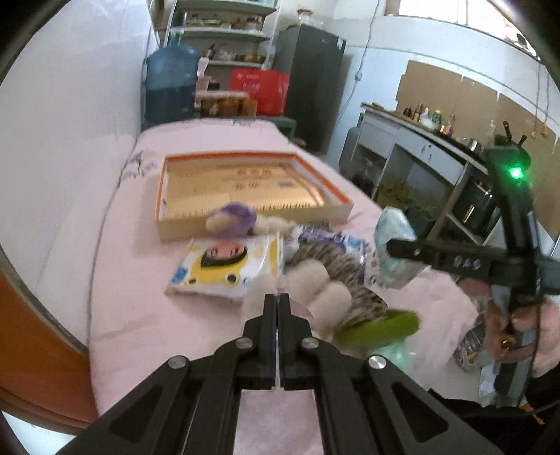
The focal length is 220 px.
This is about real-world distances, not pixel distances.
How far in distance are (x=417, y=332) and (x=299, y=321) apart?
207 mm

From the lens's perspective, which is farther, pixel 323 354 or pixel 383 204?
pixel 383 204

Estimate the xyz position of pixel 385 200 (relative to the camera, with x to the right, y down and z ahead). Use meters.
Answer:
(0.735, -0.300, 1.323)

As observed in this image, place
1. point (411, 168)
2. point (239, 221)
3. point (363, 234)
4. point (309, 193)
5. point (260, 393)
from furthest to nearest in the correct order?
point (411, 168) → point (309, 193) → point (363, 234) → point (239, 221) → point (260, 393)

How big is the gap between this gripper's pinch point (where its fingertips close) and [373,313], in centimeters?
9.4

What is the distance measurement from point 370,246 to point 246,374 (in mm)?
301

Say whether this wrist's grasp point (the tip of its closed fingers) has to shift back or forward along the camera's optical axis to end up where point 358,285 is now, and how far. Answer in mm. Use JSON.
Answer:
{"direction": "forward", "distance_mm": 68}

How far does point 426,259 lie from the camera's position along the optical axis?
150mm

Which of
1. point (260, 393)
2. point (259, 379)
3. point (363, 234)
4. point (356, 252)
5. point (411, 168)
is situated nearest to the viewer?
point (259, 379)

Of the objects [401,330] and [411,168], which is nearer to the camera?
[401,330]

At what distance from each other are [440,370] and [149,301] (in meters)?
0.330

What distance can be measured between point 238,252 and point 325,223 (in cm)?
17.2

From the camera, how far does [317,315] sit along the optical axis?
0.411 ft

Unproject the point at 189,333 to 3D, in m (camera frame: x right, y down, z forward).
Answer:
(-0.080, 0.080, 0.171)

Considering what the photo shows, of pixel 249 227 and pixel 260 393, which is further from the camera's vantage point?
pixel 249 227

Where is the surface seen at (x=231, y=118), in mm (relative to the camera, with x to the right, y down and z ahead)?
(-230, -618, 907)

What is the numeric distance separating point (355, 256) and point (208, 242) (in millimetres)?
177

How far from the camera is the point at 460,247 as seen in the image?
0.108 m

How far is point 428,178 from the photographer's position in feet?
3.959

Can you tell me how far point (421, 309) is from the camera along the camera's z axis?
0.234 meters

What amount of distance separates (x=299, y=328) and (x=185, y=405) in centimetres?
5.9

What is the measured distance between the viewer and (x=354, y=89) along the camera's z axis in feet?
5.810

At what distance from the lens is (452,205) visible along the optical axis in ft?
3.124

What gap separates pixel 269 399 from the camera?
0.455 ft

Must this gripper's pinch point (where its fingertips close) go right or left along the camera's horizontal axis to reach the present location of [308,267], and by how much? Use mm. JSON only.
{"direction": "right", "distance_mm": 21}

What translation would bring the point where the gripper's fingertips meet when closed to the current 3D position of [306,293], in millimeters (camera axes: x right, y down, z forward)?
(18, -3, 4)

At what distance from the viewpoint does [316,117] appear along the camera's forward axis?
204.5 centimetres
